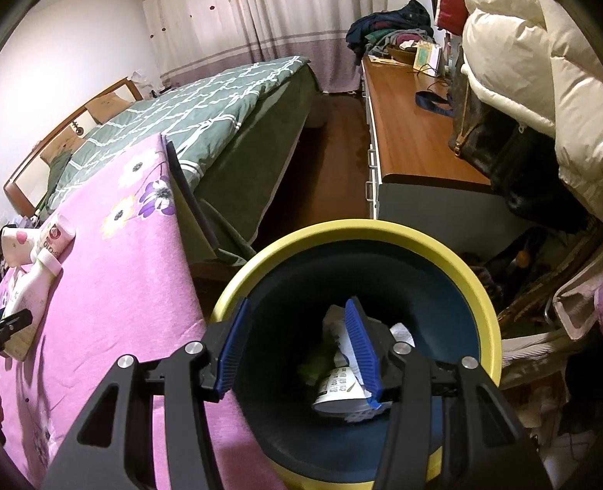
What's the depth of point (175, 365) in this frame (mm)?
63 millimeters
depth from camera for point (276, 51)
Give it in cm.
198.2 centimeters
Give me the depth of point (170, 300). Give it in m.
0.141 meters
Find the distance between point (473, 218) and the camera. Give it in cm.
45.5 centimeters
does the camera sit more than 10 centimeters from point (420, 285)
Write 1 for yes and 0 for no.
1
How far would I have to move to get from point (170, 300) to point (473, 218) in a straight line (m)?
0.598 meters
